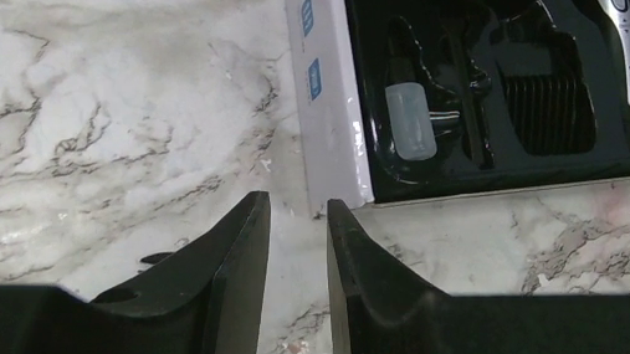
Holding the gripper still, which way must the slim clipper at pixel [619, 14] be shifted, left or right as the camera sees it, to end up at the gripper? left
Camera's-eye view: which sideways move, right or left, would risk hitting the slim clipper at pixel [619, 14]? right
